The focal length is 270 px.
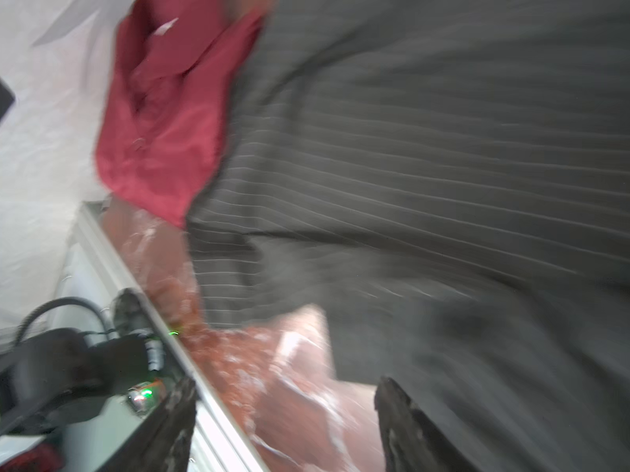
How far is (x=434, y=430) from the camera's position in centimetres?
7.2

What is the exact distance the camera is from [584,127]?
179 millimetres

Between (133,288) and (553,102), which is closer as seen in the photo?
(553,102)

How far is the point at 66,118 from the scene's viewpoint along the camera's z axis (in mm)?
382

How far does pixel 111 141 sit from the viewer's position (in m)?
0.367

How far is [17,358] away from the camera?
0.715ft

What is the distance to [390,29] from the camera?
223mm

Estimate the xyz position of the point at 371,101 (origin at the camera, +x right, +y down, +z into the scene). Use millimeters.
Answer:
(45, -107, 233)

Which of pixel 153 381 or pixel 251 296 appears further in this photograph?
pixel 153 381

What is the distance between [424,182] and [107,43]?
0.502m

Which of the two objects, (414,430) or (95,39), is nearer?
(414,430)

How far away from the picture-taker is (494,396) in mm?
192

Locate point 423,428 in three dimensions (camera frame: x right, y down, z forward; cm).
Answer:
(2.7, 4.6, 7.1)

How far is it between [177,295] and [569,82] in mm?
403

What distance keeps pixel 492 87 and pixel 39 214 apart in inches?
25.62

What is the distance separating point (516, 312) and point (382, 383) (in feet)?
0.460

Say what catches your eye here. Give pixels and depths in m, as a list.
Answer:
- pinstriped shirt (446, 163): 0.206 m

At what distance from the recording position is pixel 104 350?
27.9 cm
